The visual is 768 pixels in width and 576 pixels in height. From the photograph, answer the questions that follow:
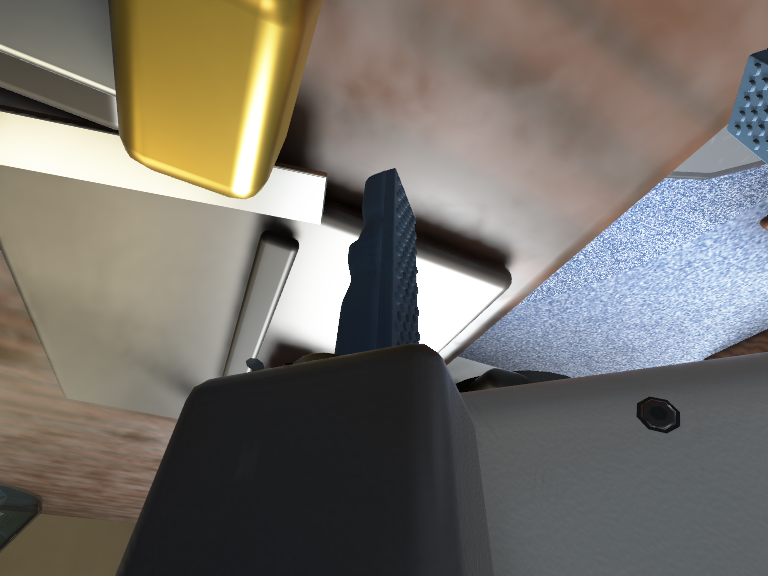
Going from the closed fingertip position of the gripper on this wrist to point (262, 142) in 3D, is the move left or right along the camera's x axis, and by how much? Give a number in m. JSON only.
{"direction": "left", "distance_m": 0.036}

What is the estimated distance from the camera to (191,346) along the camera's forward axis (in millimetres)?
279

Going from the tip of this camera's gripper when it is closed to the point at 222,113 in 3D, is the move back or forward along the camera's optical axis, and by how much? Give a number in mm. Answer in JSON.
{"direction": "back", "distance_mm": 53}

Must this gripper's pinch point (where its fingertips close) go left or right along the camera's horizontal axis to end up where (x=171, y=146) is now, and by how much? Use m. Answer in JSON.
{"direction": "left", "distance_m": 0.057}

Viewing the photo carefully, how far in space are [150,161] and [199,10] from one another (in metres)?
0.04

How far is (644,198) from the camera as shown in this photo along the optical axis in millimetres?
1101

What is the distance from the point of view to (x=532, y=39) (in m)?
0.14

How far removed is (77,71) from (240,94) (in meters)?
0.05

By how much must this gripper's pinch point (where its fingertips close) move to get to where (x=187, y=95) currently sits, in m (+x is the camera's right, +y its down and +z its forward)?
(-0.049, -0.006, -0.055)

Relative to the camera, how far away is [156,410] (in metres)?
0.37

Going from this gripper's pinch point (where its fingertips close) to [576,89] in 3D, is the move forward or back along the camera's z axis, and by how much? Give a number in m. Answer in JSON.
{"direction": "forward", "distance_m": 0.020}

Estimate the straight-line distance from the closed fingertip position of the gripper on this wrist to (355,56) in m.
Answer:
0.06

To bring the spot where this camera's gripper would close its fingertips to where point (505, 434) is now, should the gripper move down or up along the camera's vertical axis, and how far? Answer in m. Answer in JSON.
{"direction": "down", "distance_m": 0.053}

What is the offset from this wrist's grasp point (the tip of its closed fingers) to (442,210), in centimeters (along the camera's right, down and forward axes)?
(2.3, -0.7, 6.7)

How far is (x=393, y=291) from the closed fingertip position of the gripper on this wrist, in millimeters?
56

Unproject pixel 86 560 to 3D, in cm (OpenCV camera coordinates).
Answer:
(-148.4, 136.0, 187.8)

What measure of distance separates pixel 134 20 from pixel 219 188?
3.6cm

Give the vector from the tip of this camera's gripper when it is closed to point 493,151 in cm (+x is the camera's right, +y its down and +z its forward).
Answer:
(4.2, -2.9, 4.1)

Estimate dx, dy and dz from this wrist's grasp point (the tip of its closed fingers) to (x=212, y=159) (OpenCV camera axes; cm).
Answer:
(-4.8, 0.4, -4.5)

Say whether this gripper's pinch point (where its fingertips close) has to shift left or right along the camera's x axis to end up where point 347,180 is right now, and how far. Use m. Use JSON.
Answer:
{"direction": "left", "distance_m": 0.026}
